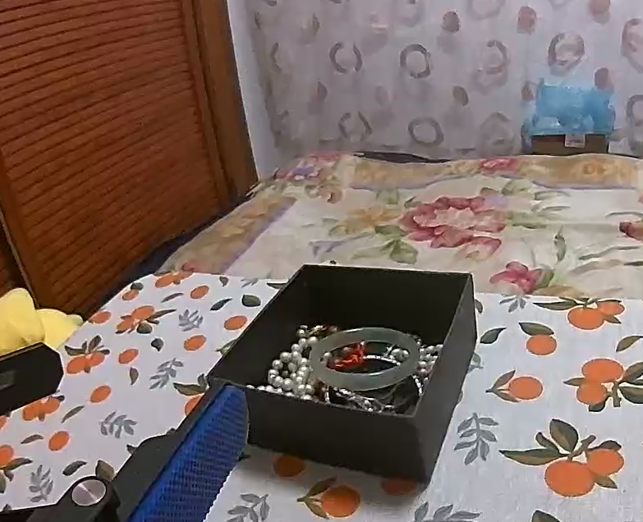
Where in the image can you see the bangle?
(373,354)

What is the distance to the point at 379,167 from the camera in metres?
1.495

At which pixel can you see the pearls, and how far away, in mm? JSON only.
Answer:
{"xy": [288, 370], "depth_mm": 339}

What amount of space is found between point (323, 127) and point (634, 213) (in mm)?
1600

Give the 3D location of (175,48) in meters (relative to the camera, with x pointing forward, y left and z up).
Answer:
(1.258, 0.425, 0.558)

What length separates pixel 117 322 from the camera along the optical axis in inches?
18.93

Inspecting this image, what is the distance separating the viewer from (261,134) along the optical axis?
247.7 cm

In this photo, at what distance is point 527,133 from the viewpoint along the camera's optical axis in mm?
1873

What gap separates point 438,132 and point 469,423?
6.551 ft

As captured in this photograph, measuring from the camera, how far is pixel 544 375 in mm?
293

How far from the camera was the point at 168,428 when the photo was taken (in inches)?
13.20

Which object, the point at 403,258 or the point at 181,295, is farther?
the point at 403,258

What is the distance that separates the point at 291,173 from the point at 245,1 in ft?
3.907

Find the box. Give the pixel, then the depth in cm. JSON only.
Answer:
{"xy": [340, 441], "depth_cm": 25.8}

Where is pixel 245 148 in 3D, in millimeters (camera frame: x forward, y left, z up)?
(2438, 389, 539)

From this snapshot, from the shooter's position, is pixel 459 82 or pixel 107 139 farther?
pixel 459 82

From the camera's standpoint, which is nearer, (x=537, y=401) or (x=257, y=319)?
(x=537, y=401)

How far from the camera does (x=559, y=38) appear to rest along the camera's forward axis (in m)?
1.724

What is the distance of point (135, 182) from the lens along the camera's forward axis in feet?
3.882

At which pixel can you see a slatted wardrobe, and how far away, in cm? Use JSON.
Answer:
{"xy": [44, 21], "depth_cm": 86.6}

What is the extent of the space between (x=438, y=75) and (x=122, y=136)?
54.63 inches
